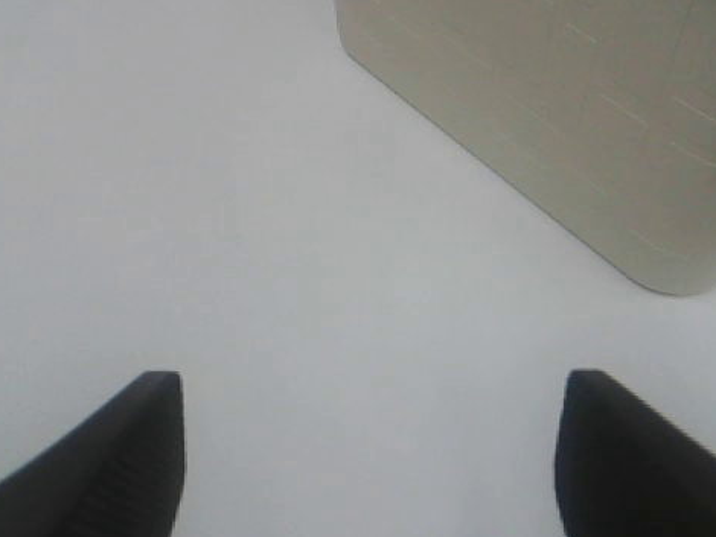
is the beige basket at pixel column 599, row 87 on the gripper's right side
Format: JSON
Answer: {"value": true}
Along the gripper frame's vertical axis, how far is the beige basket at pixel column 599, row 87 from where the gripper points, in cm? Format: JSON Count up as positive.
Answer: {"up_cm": 0.6}
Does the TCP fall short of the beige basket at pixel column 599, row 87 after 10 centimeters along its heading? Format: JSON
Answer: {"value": true}
